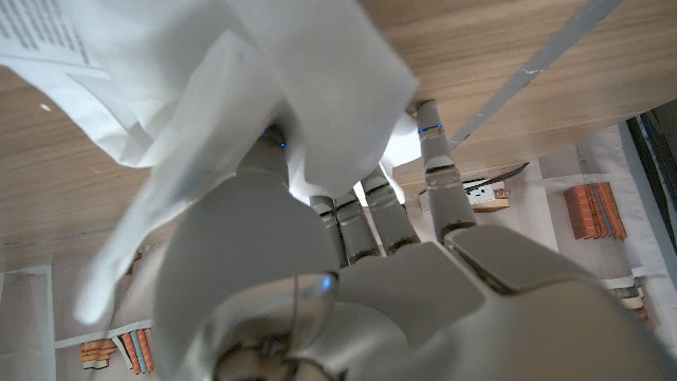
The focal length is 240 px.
Does the spot at pixel (96, 365) lie farther from the camera than the spot at pixel (607, 271)?
yes
Checking: how far is the spot at pixel (552, 239) from my camera right now, in cm?
Roughly 52.1 cm from the viewpoint.
Find the distance between the spot at pixel (563, 199) and the camera. Answer in cm.
Roughly 51.9 cm.
Calculate the distance from the spot at pixel (552, 239) to the spot at pixel (96, 365). Answer in cm.
Looks like 115.2 cm.
